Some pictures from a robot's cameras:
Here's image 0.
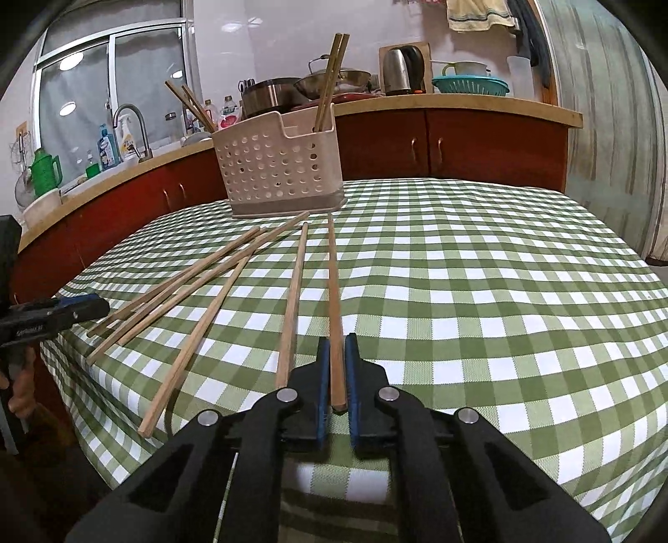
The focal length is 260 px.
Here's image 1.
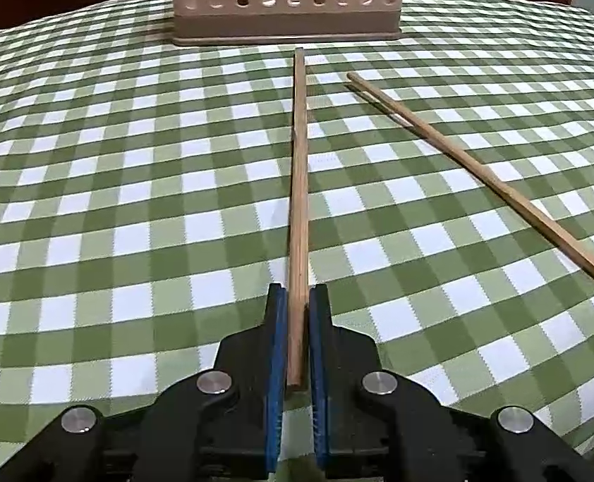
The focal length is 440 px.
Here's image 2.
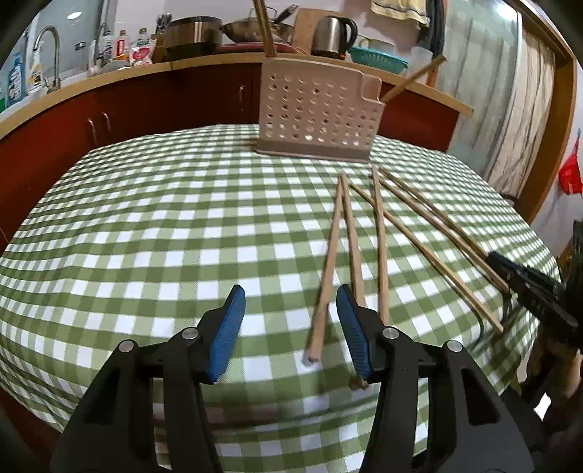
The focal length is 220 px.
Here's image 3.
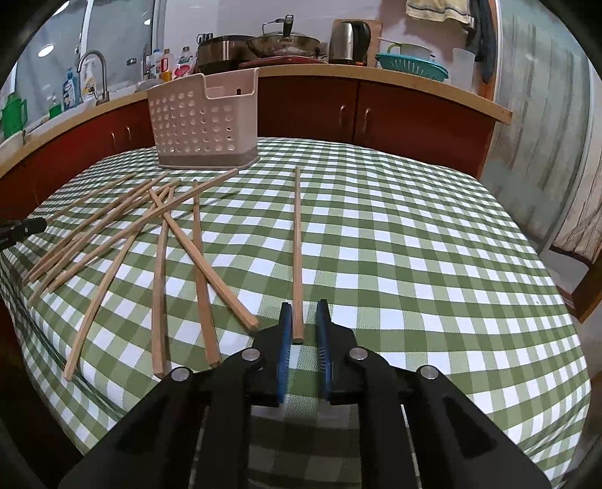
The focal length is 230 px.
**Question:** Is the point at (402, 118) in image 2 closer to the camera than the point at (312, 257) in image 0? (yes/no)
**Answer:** no

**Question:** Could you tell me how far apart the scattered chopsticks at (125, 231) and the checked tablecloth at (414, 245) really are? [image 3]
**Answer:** 0.260 meters

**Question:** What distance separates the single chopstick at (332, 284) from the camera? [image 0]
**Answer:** 0.175 meters

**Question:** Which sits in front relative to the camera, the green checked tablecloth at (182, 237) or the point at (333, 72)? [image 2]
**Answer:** the green checked tablecloth at (182, 237)

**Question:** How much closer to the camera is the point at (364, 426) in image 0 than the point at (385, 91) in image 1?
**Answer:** 0.186 meters

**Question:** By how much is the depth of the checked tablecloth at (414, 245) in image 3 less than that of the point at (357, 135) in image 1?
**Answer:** 0.030 meters

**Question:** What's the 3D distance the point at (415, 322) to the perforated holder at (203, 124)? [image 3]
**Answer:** 0.325 meters

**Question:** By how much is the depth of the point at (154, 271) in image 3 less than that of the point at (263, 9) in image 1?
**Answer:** 0.140 meters

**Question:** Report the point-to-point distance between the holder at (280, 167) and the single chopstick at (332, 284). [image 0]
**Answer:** 0.210 meters

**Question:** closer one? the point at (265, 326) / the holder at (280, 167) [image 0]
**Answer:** the point at (265, 326)

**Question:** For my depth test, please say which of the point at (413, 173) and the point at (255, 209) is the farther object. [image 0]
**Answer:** the point at (413, 173)

